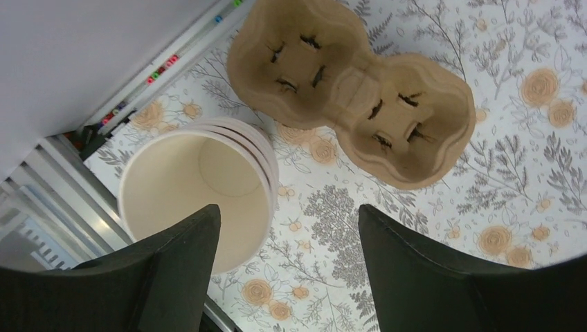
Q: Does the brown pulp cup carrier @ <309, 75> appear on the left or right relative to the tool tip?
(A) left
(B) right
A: B
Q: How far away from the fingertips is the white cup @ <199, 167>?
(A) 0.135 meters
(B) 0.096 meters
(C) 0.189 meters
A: A
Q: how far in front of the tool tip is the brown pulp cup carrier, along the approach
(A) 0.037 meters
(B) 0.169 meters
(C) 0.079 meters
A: B
